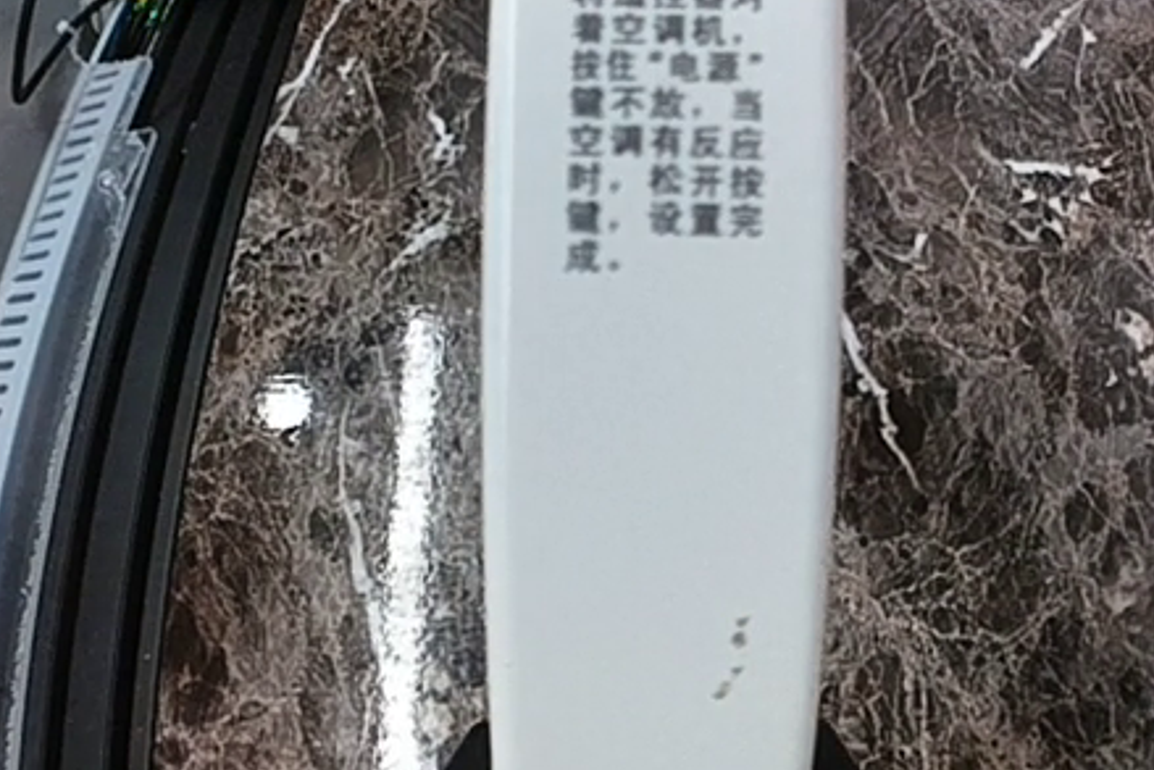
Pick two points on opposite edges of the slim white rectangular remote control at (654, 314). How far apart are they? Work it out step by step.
True span ≈ 2.7 cm
Opposite edges: (484, 314), (839, 314)
Apparent span = 839 - 484 = 355 px
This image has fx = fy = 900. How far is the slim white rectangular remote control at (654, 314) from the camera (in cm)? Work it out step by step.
Depth = focal length * true span / apparent span = 900 * 2.7 / 355 = 6.8 cm
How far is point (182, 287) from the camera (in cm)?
32.2
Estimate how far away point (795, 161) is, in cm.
6.8
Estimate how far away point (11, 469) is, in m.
0.29
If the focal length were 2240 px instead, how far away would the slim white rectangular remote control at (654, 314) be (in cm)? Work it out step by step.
Depth = focal length * true span / apparent span = 2240 * 2.7 / 355 = 17.0 cm
